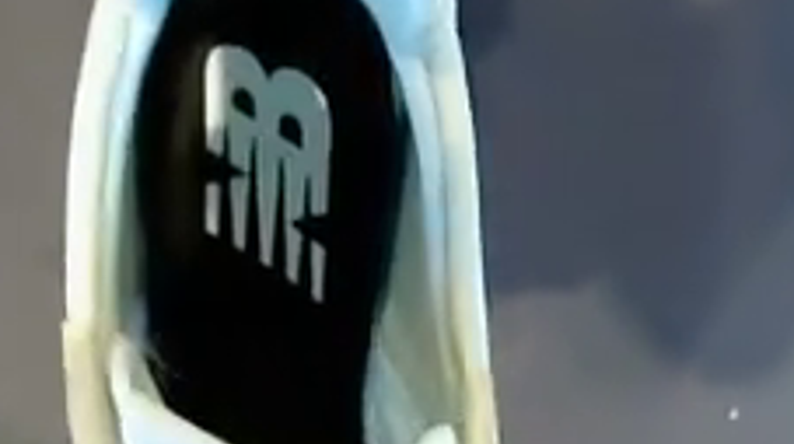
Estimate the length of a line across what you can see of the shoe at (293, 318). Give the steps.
True size ≈ 7.4 cm
Edges: (65, 337), (480, 304)
Apparent size = sqrt((480 - 65)^2 + (337 - 304)^2) = 416 px
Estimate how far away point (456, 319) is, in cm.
12.7
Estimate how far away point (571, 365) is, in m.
0.227
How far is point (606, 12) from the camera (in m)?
0.197
